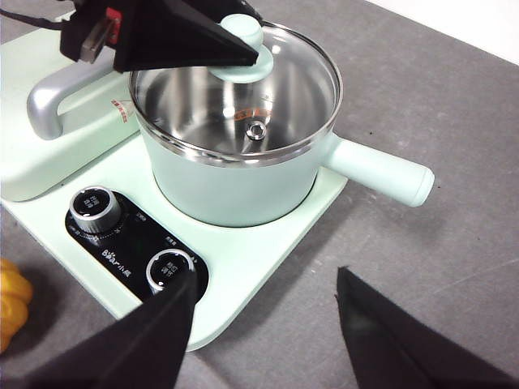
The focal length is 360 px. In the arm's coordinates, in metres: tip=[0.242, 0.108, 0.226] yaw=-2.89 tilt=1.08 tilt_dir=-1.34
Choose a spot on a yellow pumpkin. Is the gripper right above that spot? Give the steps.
Yellow pumpkin: at (15, 288)
Going straight down, the gripper lands: below the picture
Gap right in the picture ≈ -0.183 m
Gap up in the picture ≈ 0.067 m
Picture right, in the arm's axes = (cos(yaw), sin(yaw)) = (cos(-2.89), sin(-2.89)) = (-0.969, -0.249)
Picture up, in the arm's axes = (-sin(yaw), cos(yaw)) = (0.249, -0.969)
Move = gap right × picture right + gap up × picture up = -0.183 × (-0.969, -0.249) + 0.067 × (0.249, -0.969) = (0.194, -0.019) m
Target = tip + move = (0.242, 0.108) + (0.194, -0.019) = (0.436, 0.089) m
Length of the move = √(0.194² + (-0.019)²) = 0.195 m
Lined up (within 0.02 m)? 0.195 ≥ 0.02, so no
